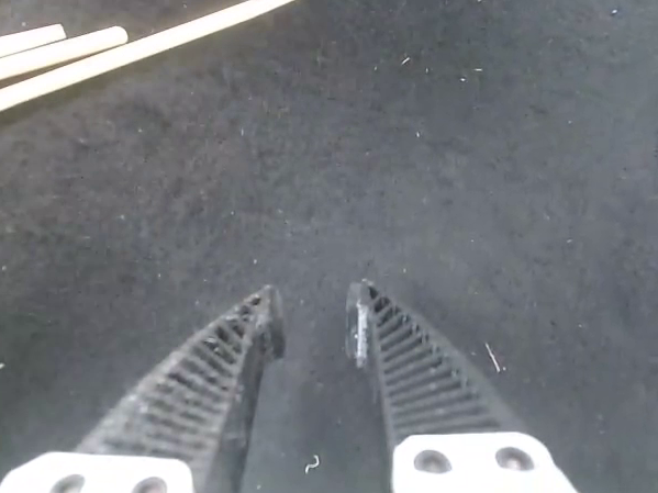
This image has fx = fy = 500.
Give the depth of the surface at (353, 74) relative to the camera.
17.2 centimetres
How much distance separates the camera from the surface at (348, 93)?
17.1 centimetres
Give an estimate of the distance between the surface at (494, 404) and the surface at (422, 456).
2.1 centimetres
camera distance: the surface at (422, 456) less than the surface at (311, 127)?
yes
depth of the surface at (494, 404)
9.6 centimetres
How far are the surface at (311, 127) and the surface at (348, 93) from each other?
1.9 centimetres
what is distance of the surface at (67, 264) to the camera
14.7 centimetres
